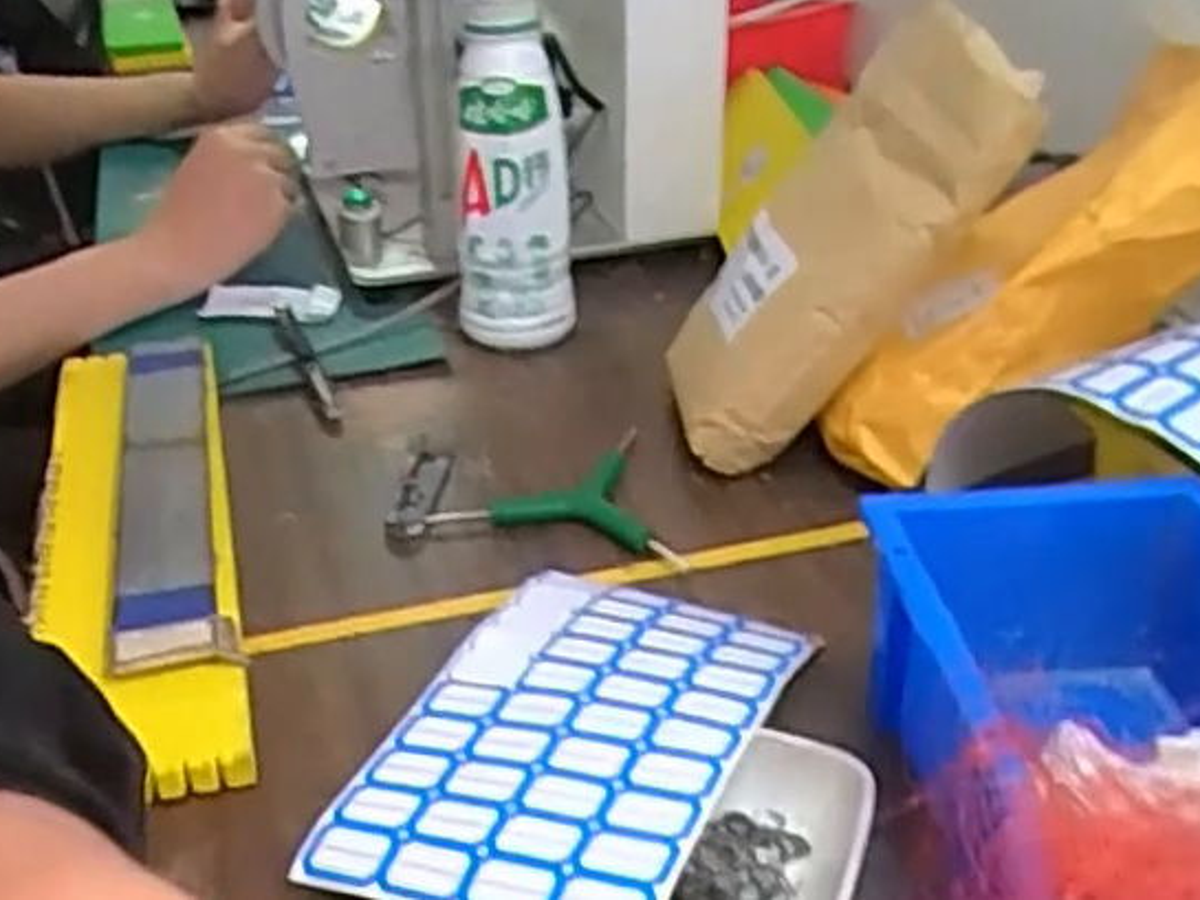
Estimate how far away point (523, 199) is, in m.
0.733
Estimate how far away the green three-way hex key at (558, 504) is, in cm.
60.9
